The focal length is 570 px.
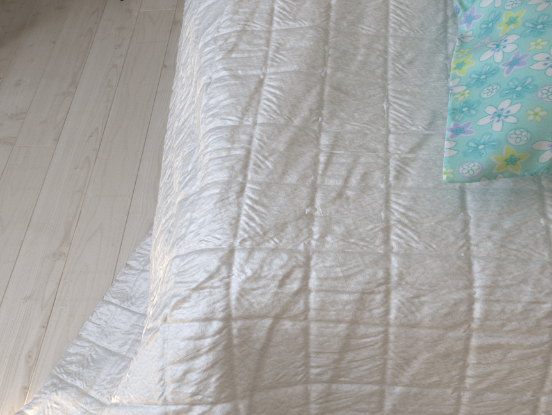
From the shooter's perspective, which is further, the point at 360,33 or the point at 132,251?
the point at 132,251

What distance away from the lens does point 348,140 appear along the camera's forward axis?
669 millimetres

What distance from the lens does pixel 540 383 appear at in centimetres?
60

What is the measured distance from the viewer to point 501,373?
1.95ft

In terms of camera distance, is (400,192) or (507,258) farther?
(400,192)

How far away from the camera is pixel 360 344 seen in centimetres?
60

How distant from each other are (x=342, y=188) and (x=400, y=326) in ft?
0.52

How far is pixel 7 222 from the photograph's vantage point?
4.21 ft

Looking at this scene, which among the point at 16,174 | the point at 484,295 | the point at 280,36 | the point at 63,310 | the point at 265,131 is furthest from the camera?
the point at 16,174

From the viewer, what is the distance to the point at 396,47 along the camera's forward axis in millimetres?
739

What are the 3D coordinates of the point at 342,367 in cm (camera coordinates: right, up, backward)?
(7, -17, -62)

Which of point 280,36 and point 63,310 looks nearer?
point 280,36

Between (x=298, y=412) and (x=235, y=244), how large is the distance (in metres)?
0.19

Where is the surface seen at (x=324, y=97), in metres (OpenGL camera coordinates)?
(0.06, 0.14, -0.70)

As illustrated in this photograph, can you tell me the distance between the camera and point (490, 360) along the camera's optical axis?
584mm

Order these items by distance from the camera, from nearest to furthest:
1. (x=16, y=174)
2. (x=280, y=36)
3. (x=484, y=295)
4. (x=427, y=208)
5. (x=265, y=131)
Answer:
(x=484, y=295), (x=427, y=208), (x=265, y=131), (x=280, y=36), (x=16, y=174)

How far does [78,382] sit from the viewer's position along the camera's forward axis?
3.43 ft

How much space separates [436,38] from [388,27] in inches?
2.6

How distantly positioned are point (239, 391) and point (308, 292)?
127 mm

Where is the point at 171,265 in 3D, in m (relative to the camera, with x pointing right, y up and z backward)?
(-0.12, -0.07, -0.66)

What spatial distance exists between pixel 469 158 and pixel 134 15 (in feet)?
4.37

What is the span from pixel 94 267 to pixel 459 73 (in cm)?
86

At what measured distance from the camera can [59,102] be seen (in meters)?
1.47
